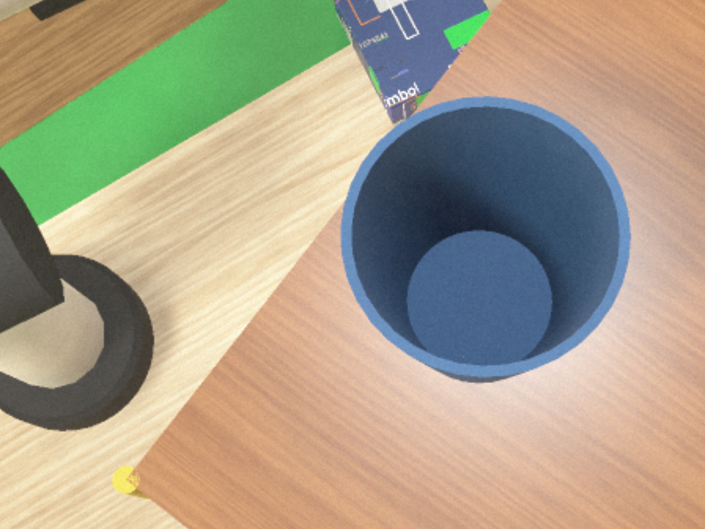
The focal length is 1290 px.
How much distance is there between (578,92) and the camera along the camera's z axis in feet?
1.487

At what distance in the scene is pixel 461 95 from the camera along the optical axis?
1.497ft

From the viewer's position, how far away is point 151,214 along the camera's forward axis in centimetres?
76.2

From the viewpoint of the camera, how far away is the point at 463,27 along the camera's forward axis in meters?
0.744

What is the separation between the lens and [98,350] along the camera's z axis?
27.70 inches
